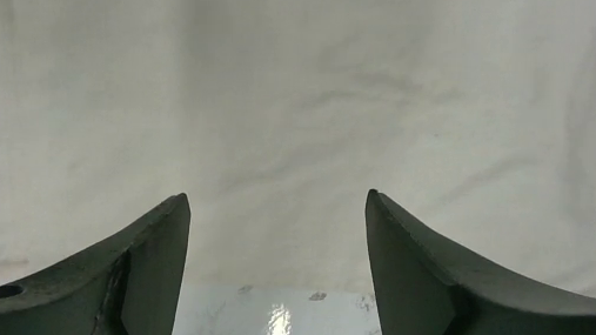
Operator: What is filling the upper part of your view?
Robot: It is a piece of lightly wrinkled fabric.
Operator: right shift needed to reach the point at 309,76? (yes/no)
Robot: yes
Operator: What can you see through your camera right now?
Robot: I see a wrinkled off-white cloth spread over a shiny pale surface, with my two dark gripper fingers reaching in from the bottom corners.
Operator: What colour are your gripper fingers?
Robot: They are black.
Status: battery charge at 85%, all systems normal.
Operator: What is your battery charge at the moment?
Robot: It is at 85%.
